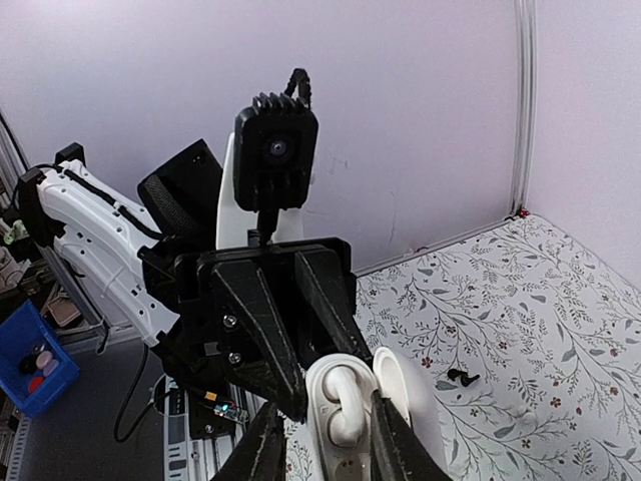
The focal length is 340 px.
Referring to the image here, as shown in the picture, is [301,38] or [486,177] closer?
[301,38]

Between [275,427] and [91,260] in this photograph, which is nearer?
[275,427]

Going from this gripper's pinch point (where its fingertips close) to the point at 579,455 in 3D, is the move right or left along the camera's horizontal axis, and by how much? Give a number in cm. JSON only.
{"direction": "right", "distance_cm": 32.9}

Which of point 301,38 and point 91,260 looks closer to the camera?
point 91,260

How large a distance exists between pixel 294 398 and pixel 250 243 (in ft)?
0.320

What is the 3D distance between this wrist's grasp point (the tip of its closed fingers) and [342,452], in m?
0.016

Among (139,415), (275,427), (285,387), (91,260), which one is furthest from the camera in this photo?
(139,415)

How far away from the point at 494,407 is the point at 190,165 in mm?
460

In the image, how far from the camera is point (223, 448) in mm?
403

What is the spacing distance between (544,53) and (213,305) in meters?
0.769

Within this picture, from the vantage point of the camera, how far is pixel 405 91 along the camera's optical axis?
1.869ft

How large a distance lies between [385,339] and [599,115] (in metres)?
0.582

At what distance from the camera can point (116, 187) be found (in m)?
0.510

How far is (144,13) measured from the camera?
1.268ft

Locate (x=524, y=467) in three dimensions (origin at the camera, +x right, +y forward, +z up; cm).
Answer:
(25.1, 30.5, -28.3)

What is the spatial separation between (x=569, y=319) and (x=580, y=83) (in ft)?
1.461

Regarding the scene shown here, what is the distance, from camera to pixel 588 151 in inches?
20.60

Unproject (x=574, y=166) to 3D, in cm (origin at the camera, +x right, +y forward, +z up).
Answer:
(53.0, 57.1, 15.1)

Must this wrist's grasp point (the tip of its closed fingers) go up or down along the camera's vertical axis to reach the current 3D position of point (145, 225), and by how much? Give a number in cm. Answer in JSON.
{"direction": "up", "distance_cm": 6.5}

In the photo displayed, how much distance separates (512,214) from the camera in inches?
31.04

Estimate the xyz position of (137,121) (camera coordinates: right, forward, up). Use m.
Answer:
(-0.294, 0.469, 0.187)

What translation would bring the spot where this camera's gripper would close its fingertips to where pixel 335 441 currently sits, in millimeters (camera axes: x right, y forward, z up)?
(3, 1, -11)

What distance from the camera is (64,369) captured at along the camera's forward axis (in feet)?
1.583

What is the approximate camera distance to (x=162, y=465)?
0.380 metres

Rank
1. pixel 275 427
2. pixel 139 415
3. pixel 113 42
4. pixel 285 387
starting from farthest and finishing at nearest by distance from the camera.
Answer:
pixel 139 415 → pixel 113 42 → pixel 285 387 → pixel 275 427

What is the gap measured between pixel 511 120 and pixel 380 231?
40.2 centimetres

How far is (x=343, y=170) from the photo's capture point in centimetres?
62.0
